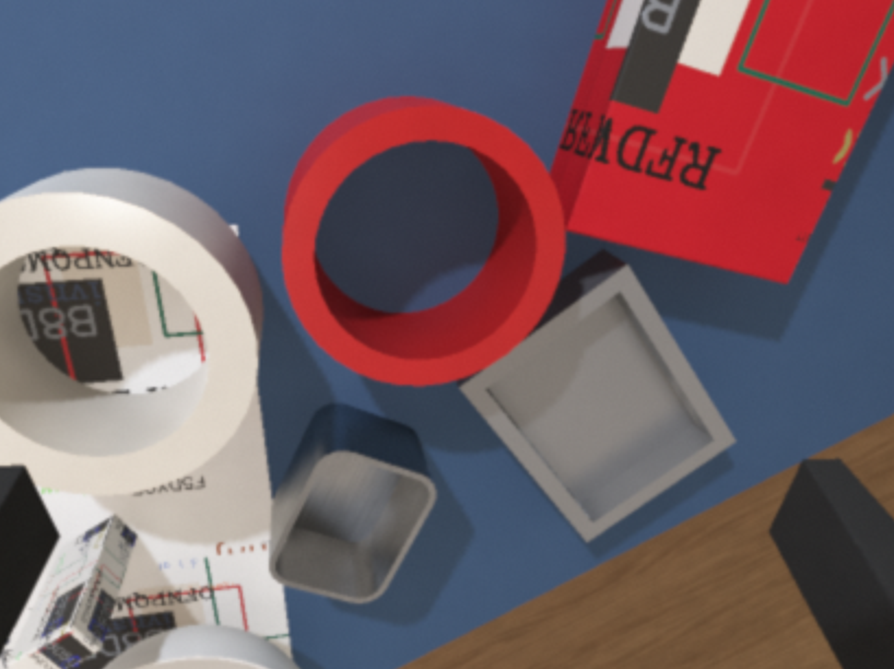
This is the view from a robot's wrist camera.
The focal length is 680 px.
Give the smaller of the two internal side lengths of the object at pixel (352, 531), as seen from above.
4.7cm.
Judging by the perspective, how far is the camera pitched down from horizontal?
64°.
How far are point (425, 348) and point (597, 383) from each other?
9.7cm.
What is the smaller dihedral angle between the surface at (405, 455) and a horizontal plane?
90°.
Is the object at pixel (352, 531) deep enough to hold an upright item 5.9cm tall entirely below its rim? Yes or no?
No.
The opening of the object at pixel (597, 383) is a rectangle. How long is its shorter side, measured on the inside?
6.7cm.
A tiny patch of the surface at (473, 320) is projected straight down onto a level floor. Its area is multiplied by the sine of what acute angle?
0°.
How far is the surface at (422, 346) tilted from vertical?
0°.
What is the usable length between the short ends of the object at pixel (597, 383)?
9.3cm.
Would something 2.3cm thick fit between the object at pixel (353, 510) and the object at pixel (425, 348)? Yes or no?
Yes.
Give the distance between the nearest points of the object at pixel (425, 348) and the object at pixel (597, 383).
1.3cm.
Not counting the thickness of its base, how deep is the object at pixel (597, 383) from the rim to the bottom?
1.6cm.
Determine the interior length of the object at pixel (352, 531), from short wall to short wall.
6.4cm.
